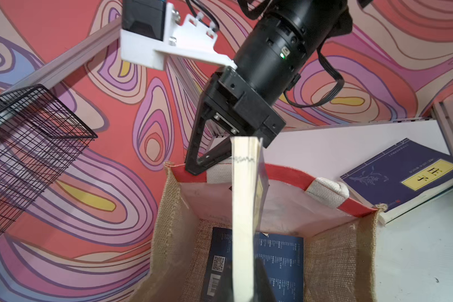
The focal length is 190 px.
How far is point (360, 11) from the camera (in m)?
0.417
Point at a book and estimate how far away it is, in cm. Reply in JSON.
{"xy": [410, 173], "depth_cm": 39.6}
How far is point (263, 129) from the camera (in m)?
0.166
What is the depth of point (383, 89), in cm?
52.8
